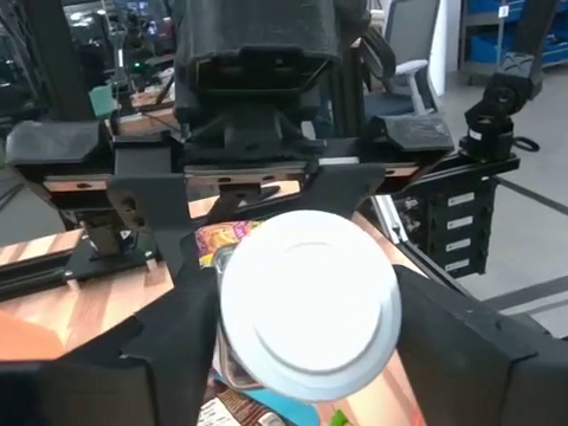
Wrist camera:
[INFO] spatial distance the spot at pixel (x=348, y=324) to the white lid at (x=308, y=301) (cm): 1.1
[INFO] the spot at pixel (x=147, y=109) to the spot at pixel (x=453, y=179) straight line (cm): 150.3
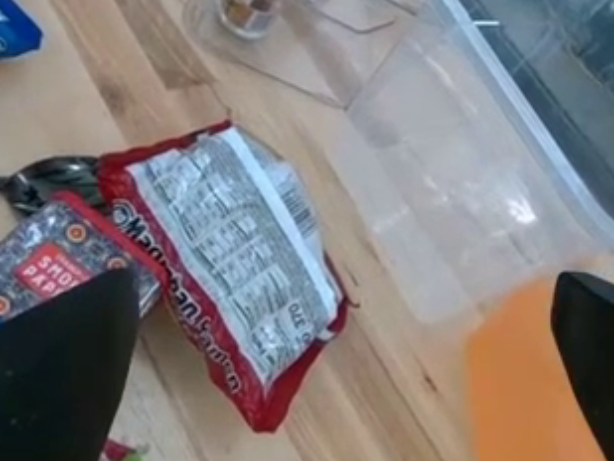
[INFO] spatial distance the spot at pixel (x=171, y=318) to the red packet at (x=229, y=273) (cm): 5.1
[INFO] the spot at pixel (x=312, y=243) to the spot at pixel (x=533, y=307) straight line (cm): 14.6
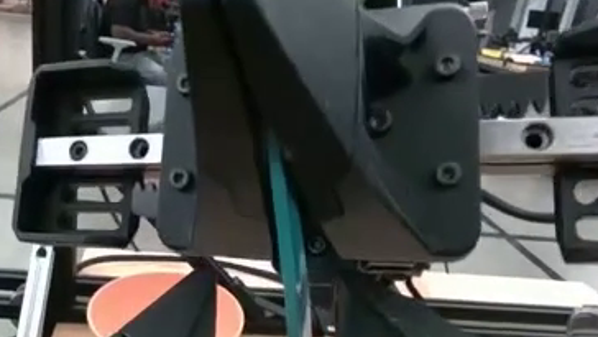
[INFO] spatial distance the thin teal strip at (x=286, y=255) to the spot at pixel (x=406, y=110) (cm): 4.5
[INFO] the spot at pixel (x=58, y=291) to the spot at pixel (x=304, y=235) straight line (cm): 50.3
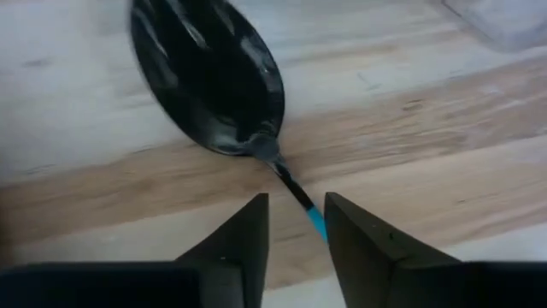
[INFO] spatial distance the spot at pixel (x=366, y=47) to the spoon at (x=214, y=77) (cm): 6.4
[INFO] the spot at pixel (x=339, y=35) to the spot at pixel (x=298, y=59) straight line (cm): 2.0
